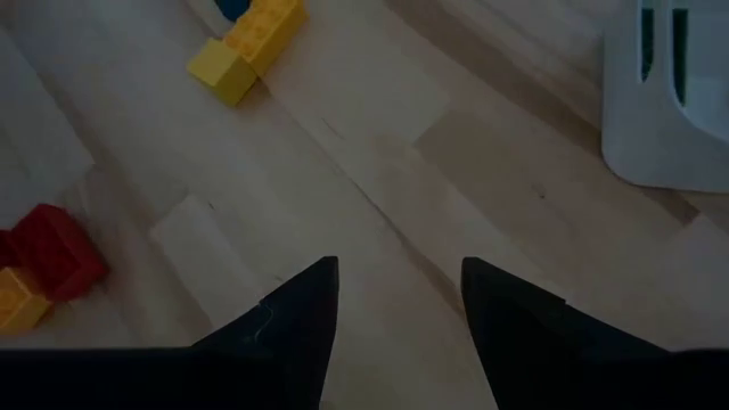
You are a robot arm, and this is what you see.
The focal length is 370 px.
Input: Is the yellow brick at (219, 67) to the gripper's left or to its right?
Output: left
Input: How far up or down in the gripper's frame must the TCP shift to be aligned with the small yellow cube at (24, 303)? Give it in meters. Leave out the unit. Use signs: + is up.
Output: -0.088
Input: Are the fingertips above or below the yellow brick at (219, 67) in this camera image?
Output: below
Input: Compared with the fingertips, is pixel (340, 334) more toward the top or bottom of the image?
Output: bottom
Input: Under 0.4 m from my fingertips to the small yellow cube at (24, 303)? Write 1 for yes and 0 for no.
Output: 1
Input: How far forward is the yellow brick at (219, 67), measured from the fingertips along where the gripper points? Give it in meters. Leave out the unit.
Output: 0.176
